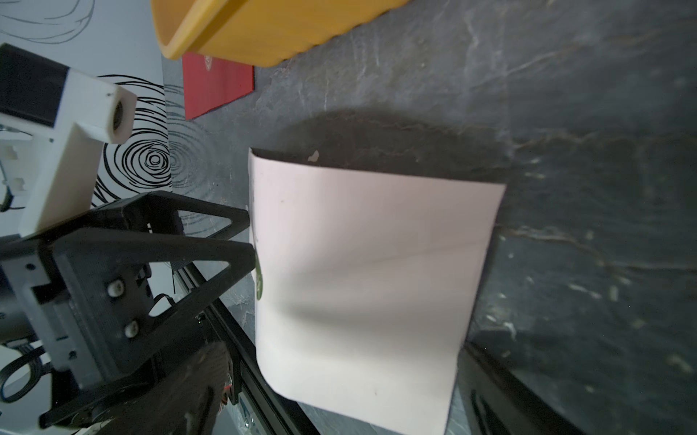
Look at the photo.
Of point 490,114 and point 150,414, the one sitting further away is point 490,114.
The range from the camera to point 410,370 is 11.1 cm.
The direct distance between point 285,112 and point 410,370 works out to 16.3 cm.
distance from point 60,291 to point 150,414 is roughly 10.0 cm
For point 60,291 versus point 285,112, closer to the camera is point 60,291.
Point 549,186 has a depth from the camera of 7.3 cm.
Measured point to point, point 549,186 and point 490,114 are 2.8 cm apart.
